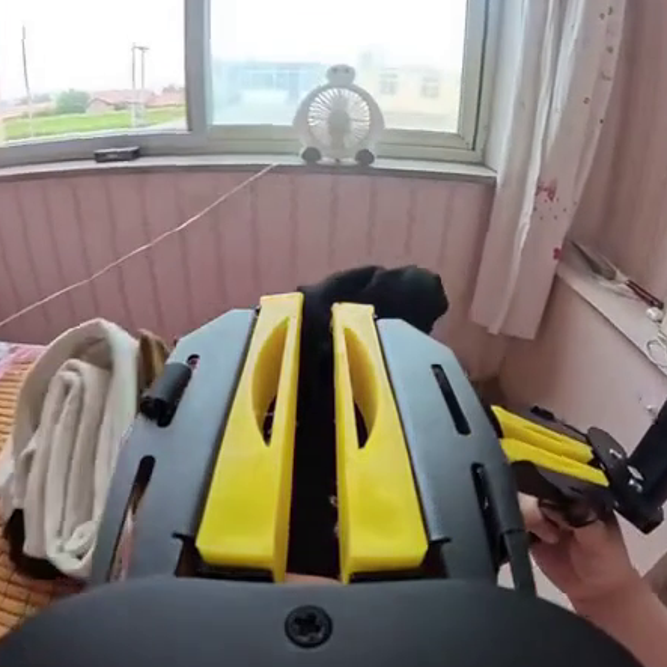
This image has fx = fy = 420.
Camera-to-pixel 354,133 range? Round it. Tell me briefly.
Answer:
Depth: 1.3 meters.
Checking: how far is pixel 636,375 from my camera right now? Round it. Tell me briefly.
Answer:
Its depth is about 1.1 meters.
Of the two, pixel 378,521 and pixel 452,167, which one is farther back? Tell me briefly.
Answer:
My answer is pixel 452,167.
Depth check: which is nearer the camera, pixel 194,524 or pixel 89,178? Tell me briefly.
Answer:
The nearer one is pixel 194,524.
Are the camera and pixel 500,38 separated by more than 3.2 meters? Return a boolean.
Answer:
false
